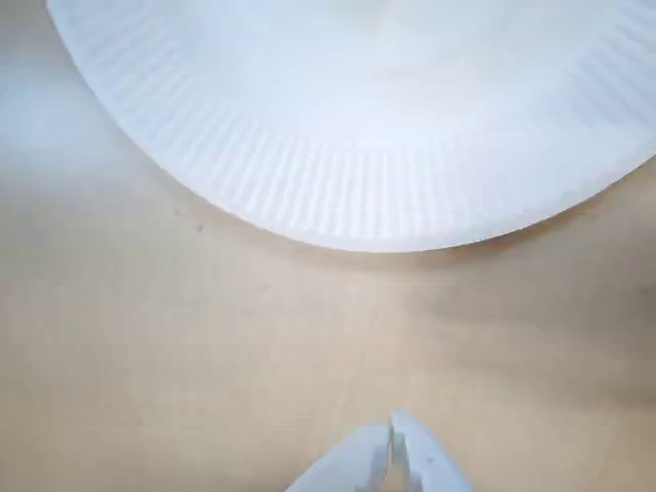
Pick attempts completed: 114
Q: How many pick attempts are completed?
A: 114 pick attempts
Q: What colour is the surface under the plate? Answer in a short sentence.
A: The surface is light tan.
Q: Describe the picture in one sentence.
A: A paper plate with a ridged rim lies on a pale tan surface, with the tips of a gripper visible at the bottom edge.
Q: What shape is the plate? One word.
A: Round
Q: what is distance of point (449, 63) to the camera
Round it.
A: 10 cm.
